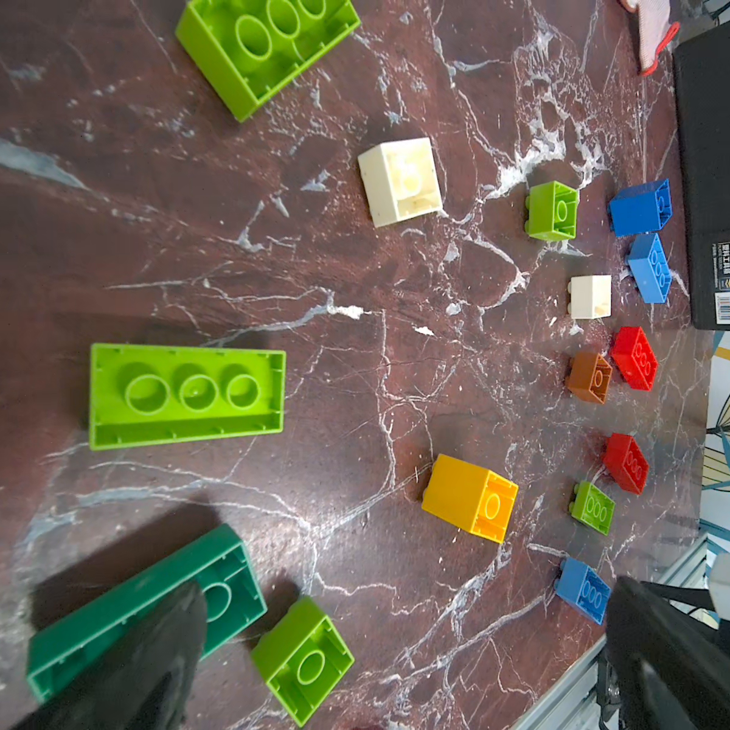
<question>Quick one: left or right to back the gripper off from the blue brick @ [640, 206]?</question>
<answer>left</answer>
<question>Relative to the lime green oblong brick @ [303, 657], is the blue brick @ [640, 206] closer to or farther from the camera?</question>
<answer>farther</answer>
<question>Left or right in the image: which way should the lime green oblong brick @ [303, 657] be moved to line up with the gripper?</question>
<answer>right</answer>
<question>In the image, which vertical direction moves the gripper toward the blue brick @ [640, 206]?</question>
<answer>up</answer>
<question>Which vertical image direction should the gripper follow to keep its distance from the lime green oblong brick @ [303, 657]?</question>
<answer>up</answer>
